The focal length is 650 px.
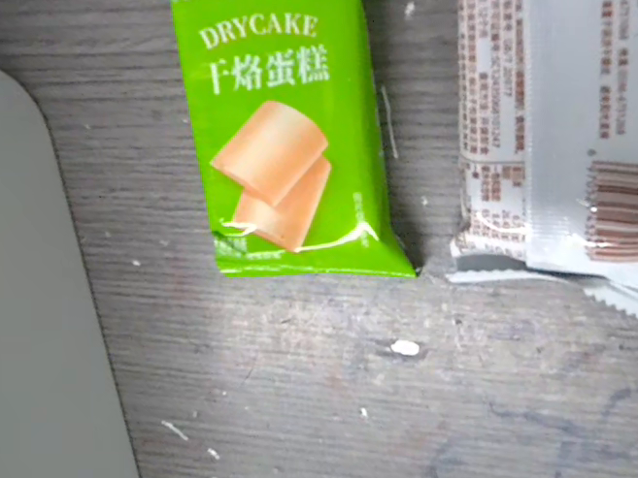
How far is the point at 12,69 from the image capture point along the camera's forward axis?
0.639ft

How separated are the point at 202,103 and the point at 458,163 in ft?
0.20

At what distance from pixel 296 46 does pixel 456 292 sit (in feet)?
0.22

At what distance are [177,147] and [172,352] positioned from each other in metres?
0.06

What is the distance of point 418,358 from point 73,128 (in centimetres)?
11.1

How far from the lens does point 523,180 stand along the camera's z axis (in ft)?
0.43

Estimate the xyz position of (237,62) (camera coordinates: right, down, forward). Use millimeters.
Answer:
(-17, -37, 149)

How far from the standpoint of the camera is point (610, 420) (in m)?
0.16

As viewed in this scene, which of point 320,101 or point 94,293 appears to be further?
point 94,293

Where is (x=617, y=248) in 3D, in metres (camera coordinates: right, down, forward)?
(0.061, 0.002, 0.126)

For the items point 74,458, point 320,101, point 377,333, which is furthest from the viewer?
point 74,458

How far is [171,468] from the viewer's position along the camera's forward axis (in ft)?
0.73

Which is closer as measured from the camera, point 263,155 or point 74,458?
point 263,155

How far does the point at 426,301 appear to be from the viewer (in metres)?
0.17

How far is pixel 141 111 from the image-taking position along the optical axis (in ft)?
0.60

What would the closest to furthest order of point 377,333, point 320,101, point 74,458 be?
point 320,101 < point 377,333 < point 74,458

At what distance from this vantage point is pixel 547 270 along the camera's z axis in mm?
138

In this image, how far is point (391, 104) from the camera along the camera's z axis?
15.3 centimetres

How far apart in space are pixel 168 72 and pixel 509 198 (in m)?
0.09

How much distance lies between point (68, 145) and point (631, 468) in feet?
0.56

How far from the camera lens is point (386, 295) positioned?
171 millimetres

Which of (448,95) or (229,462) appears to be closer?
(448,95)

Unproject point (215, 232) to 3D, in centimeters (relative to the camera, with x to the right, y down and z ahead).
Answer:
(-2.4, -0.2, 16.7)
